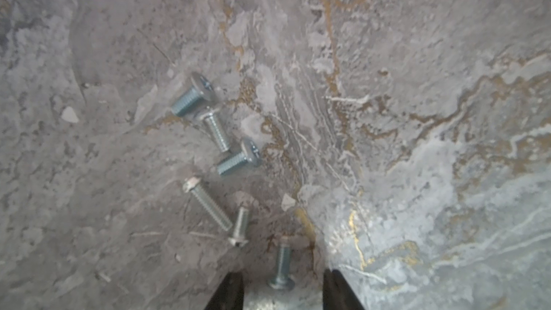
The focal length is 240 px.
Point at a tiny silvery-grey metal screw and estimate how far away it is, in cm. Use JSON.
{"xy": [194, 185], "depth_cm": 8.3}
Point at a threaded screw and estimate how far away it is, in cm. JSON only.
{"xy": [246, 156], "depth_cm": 8.4}
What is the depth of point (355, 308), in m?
0.072
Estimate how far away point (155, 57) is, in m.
0.085
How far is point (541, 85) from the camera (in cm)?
9.7
